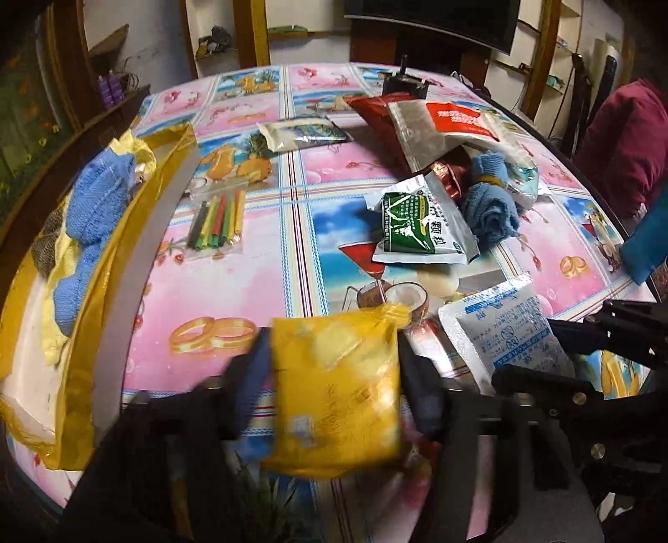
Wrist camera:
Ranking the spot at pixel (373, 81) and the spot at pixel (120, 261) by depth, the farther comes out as the spot at pixel (373, 81).
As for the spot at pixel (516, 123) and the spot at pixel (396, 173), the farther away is the spot at pixel (516, 123).
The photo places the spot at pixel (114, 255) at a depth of 10 centimetres.
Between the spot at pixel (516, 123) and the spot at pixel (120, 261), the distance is 61 centimetres.
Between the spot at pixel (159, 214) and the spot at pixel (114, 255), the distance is 6 centimetres.
